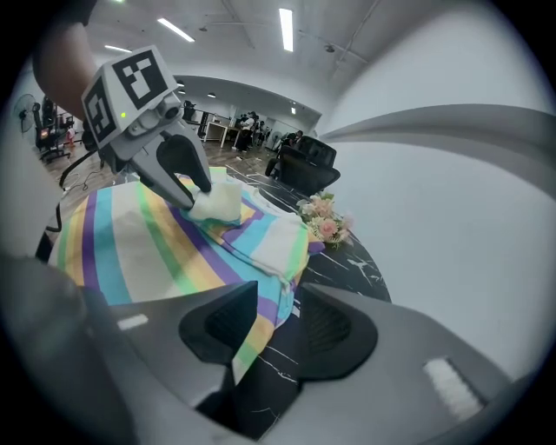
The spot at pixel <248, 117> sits 403.1 centimeters from the camera.
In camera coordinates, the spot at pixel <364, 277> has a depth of 29.1 centimeters.
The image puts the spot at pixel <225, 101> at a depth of 352.3 centimeters.
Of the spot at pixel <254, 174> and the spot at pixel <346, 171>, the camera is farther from the spot at pixel <346, 171>.
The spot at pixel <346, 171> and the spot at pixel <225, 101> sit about 500.6 centimeters from each other.
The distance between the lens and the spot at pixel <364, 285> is 26.6 centimeters.
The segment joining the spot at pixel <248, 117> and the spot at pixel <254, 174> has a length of 499.2 centimeters.
